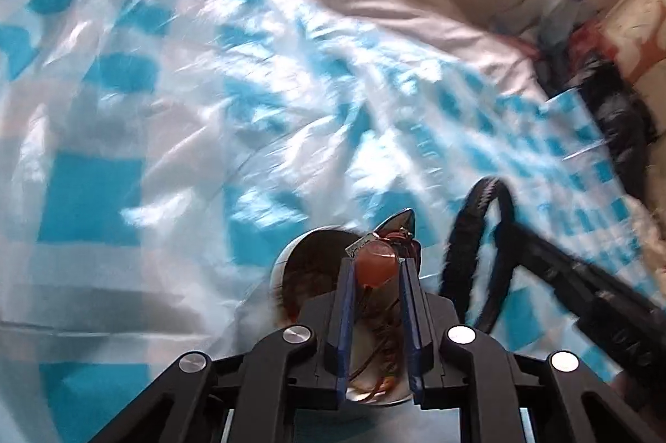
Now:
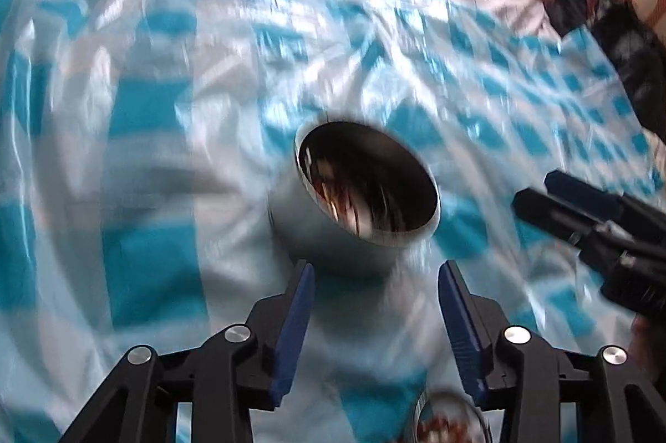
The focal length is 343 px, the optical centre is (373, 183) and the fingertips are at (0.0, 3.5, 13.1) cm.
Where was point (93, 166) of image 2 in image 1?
[20, 278]
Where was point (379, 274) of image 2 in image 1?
[366, 419]
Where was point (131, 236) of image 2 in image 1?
[76, 374]
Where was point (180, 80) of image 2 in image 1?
[130, 157]
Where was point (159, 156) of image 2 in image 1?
[100, 271]
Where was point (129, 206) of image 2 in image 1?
[68, 335]
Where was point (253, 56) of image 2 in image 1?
[222, 124]
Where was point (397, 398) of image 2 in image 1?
out of view
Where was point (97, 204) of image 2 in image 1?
[31, 329]
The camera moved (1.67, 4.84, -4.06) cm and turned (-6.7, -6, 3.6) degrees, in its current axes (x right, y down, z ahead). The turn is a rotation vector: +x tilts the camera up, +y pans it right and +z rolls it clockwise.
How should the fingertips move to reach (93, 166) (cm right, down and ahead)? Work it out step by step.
Same point in image 1: (20, 278)
Lens distortion: too large to triangulate
Depth by eye ≈ 14.1 cm
Right of the camera ≈ -15.4 cm
Down from the camera ≈ -0.9 cm
From the fingertips = (right, down, depth) - fingertips = (-15.4, -0.9, 14.1) - (0.0, 3.5, 13.1) = (-15.4, -4.4, 1.0) cm
Would the fingertips close on that exact spot? no
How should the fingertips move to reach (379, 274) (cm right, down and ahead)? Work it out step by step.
Same point in image 1: (366, 419)
Lens distortion: too large to triangulate
Depth by eye ≈ 20.8 cm
Right of the camera ≈ 0.4 cm
Down from the camera ≈ 5.7 cm
From the fingertips = (right, down, depth) - fingertips = (0.4, 5.7, 20.8) - (0.0, 3.5, 13.1) = (0.4, 2.2, 7.7) cm
Would the fingertips close on that exact spot? no
